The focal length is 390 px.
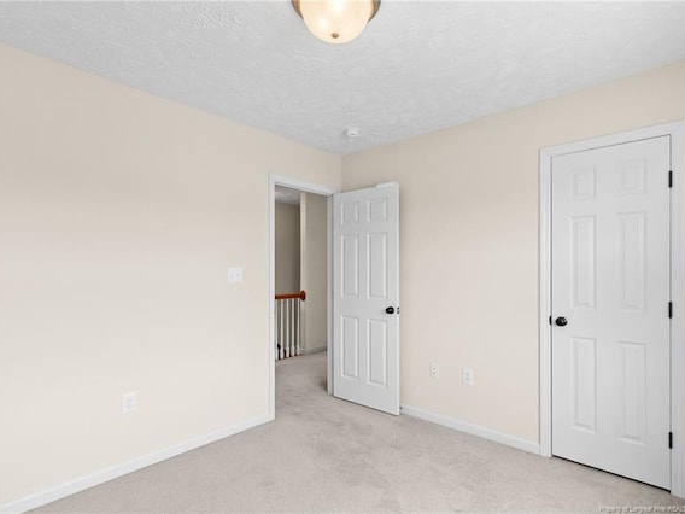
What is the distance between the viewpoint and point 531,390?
2783 millimetres

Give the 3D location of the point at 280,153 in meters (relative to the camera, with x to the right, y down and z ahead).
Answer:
(-0.55, -0.91, 3.46)

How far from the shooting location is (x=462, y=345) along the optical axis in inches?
123

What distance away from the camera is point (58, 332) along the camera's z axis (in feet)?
7.28

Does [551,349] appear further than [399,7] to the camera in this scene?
Yes

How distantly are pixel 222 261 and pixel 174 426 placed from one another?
3.98 feet

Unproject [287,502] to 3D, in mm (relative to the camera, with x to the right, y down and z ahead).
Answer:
(-305, 1364, 2170)

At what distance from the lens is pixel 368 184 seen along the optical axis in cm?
382

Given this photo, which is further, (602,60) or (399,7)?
(602,60)

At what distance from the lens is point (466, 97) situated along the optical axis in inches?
104

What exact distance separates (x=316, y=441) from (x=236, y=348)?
36.8 inches

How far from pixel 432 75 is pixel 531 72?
1.91 ft

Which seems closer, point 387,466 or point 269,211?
point 387,466

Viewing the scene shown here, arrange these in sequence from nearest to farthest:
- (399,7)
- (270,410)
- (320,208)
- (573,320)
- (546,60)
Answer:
1. (399,7)
2. (546,60)
3. (573,320)
4. (270,410)
5. (320,208)

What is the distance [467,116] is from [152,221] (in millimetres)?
2415

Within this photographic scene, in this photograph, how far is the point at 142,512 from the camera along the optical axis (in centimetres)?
208

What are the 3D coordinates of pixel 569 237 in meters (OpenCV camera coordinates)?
(1.52, -0.13, 2.60)

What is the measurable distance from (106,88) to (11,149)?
653 mm

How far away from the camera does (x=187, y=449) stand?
277cm

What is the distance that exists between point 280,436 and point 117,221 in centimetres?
194

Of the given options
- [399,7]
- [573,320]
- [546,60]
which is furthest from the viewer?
[573,320]

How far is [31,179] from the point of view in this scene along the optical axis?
2.14 metres

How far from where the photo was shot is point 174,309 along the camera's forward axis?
2.72 m
